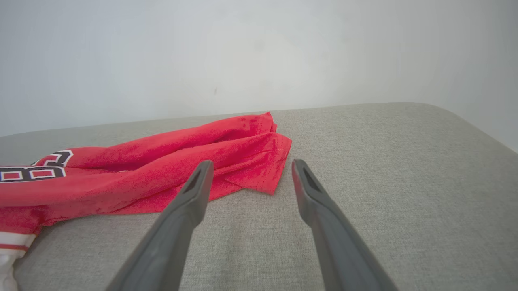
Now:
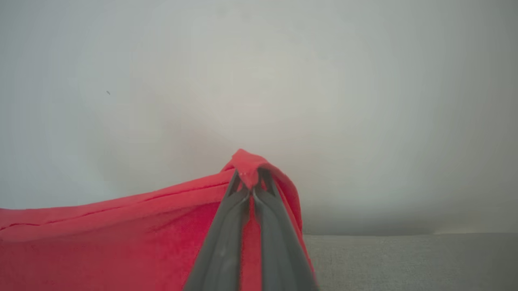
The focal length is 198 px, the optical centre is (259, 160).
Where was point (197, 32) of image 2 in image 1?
out of view
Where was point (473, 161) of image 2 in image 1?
[352, 57]
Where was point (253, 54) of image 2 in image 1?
out of view
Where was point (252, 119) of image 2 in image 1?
[207, 12]
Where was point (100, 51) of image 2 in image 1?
out of view
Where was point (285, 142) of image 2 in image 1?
[230, 35]
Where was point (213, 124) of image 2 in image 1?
[177, 15]
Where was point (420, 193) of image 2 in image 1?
[323, 87]
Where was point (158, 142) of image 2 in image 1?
[128, 32]
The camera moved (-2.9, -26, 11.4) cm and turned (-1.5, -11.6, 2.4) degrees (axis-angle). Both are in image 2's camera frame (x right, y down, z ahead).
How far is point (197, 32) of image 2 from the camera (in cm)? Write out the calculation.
Match in image 1: out of view, so can't triangulate
Estimated depth: about 24.5 cm
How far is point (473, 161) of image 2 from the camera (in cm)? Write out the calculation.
Match in image 1: (352, 57)
Lens distortion: too large to triangulate
Estimated depth: about 27.8 cm
